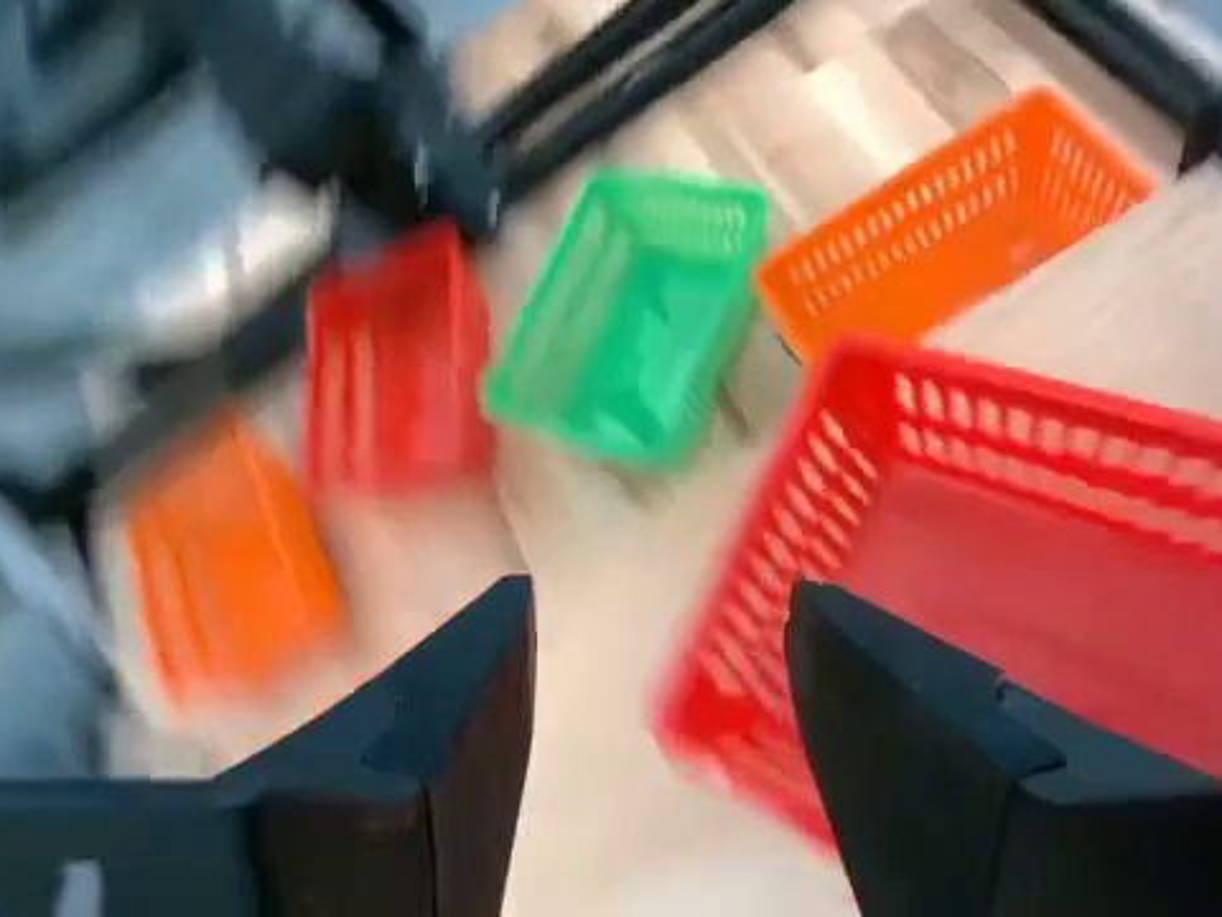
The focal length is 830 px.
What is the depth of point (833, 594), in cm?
9.9
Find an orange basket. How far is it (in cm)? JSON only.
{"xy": [1024, 182], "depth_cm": 40.1}
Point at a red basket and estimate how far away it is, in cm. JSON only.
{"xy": [398, 431], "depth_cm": 53.4}
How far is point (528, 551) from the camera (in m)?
0.474
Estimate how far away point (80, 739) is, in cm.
56.5
